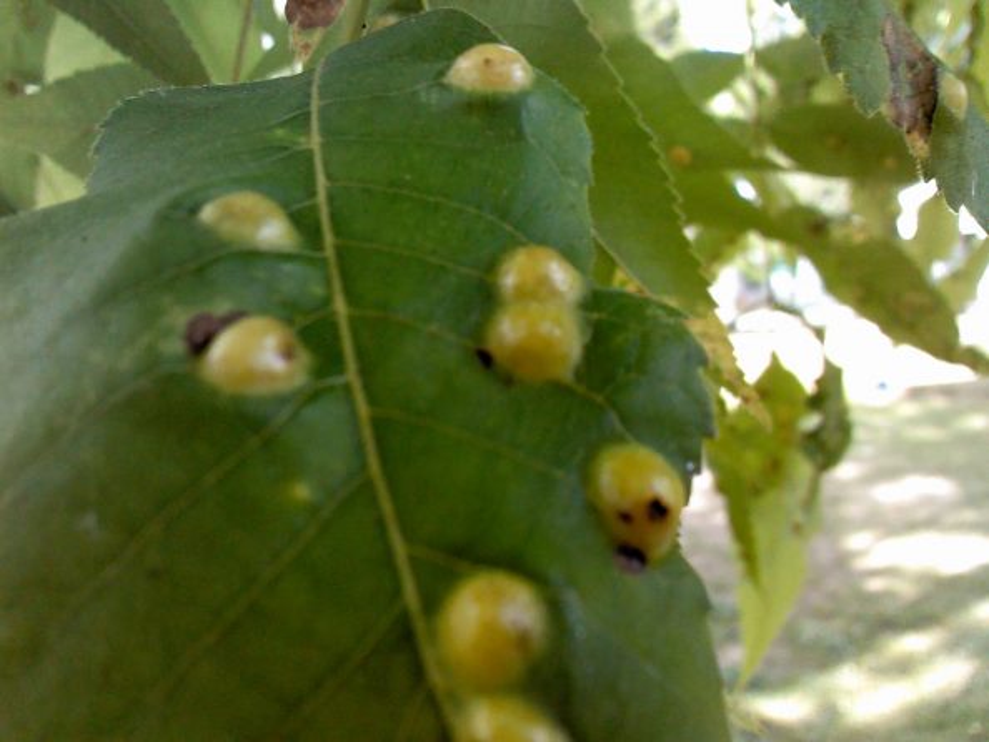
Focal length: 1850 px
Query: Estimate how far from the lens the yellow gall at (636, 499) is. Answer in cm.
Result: 11
